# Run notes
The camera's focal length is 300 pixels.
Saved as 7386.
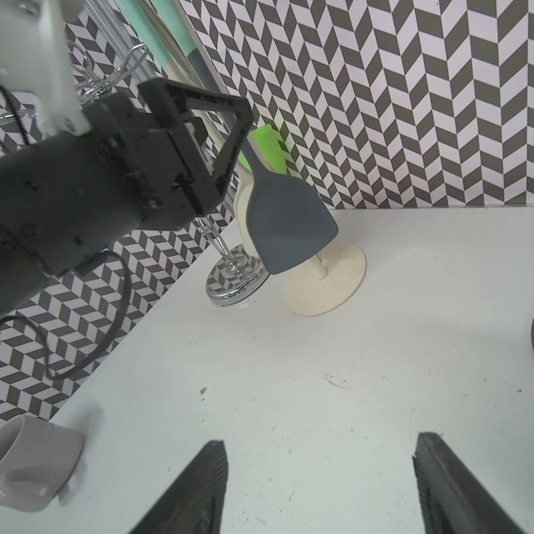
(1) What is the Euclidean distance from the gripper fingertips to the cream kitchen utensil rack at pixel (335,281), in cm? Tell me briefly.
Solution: Roughly 34.5 cm.
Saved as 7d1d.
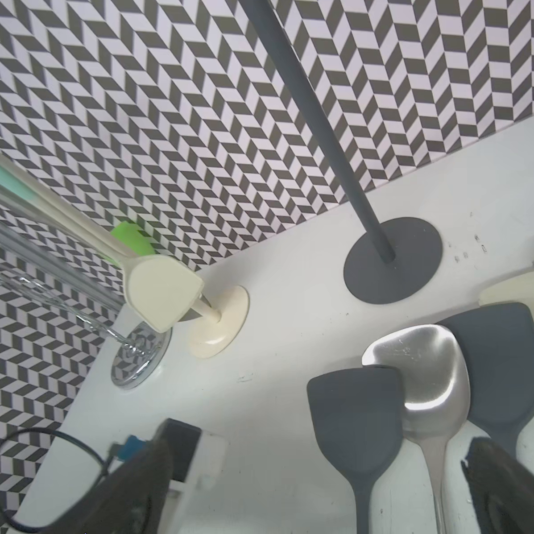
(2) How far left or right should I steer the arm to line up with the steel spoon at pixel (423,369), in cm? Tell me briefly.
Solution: Should be 11.5 cm to the right.
